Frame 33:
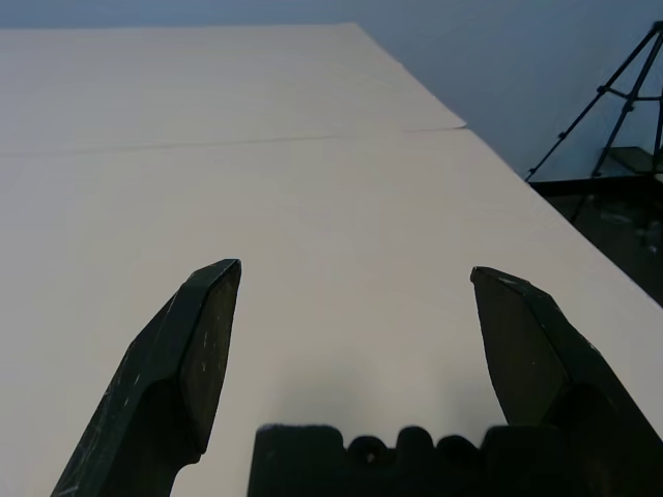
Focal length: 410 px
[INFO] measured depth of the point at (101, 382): 19cm.
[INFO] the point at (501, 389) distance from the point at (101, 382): 17cm.
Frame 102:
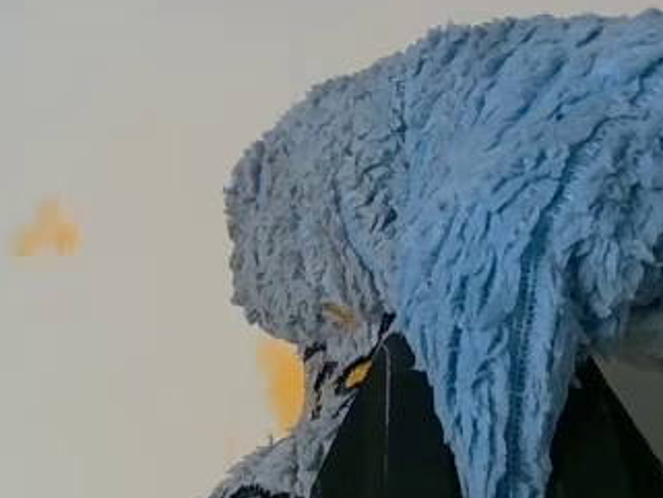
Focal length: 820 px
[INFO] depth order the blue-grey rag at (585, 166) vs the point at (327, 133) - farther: The point at (327, 133).
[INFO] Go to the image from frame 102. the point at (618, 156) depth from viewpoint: 10cm.
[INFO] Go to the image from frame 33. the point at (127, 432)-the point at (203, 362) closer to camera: The point at (127, 432).
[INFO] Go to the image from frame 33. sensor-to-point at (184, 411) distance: 8cm.
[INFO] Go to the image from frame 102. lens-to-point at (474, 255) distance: 9cm.
